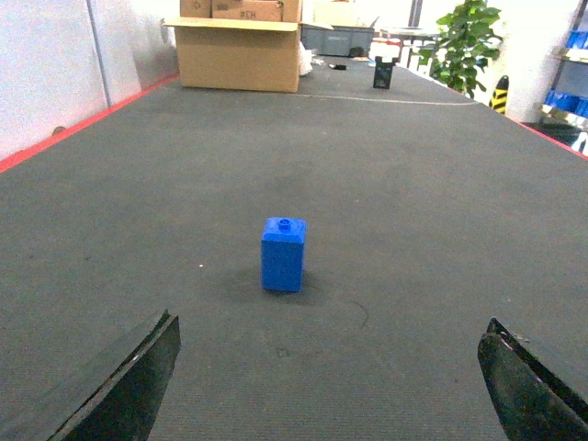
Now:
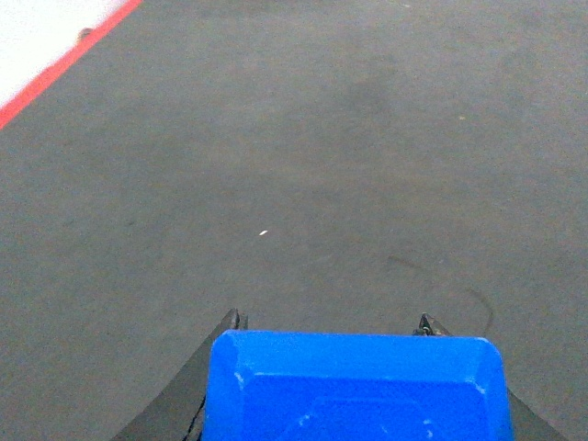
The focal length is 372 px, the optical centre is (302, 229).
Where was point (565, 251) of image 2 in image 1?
[420, 279]
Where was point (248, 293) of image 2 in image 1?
[185, 303]
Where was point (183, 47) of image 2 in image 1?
[145, 145]
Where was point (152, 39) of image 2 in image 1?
[118, 137]
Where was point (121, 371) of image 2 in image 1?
[70, 356]
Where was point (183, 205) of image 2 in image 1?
[135, 247]
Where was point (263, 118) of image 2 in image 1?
[207, 195]
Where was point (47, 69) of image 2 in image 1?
[18, 152]
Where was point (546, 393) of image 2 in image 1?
[399, 359]
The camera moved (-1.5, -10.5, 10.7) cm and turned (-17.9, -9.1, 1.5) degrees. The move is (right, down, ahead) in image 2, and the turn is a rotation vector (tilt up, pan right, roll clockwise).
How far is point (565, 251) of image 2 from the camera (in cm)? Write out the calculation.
In image 1: (420, 279)
Lens distortion: small
With the camera's turn undone = (420, 279) rotated by (17.9, 9.1, -1.5) degrees = (491, 157)
Disparity in y = 157 - 251 = -94 px
Pixels from centre = 157 - 229 = -72 px
Depth = (focal length · move down - pixels from centre · move ahead) / disparity = (372 · (-10.5) - (-72) · 10.7) / (-94) = (-3906 - (-770.4)) / (-94) = -3135.6 / (-94) = 33.4 cm
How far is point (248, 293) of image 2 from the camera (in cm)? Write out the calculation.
In image 1: (185, 303)
Lens distortion: small
With the camera's turn undone = (185, 303) rotated by (17.9, 9.1, -1.5) degrees = (249, 187)
Disparity in y = 187 - 293 = -106 px
Pixels from centre = 187 - 229 = -42 px
Depth = (focal length · move down - pixels from centre · move ahead) / disparity = (372 · (-10.5) - (-42) · 10.7) / (-106) = (-3906 - (-449.4)) / (-106) = -3456.6 / (-106) = 32.6 cm
